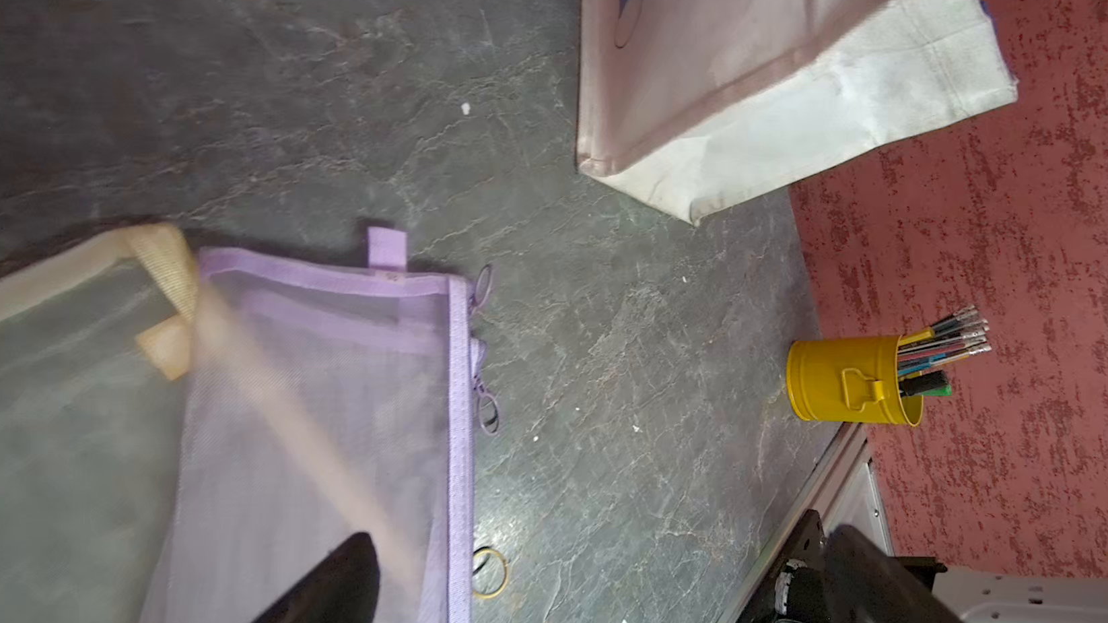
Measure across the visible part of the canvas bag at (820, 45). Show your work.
Real span ≈ 25.4 cm
Endpoints: (581, 75), (991, 24)
Span in pixels = √((991 − 581)² + (75 − 24)²) = 413 px
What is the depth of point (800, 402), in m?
0.528
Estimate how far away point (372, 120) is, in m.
0.248
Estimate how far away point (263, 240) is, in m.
0.209
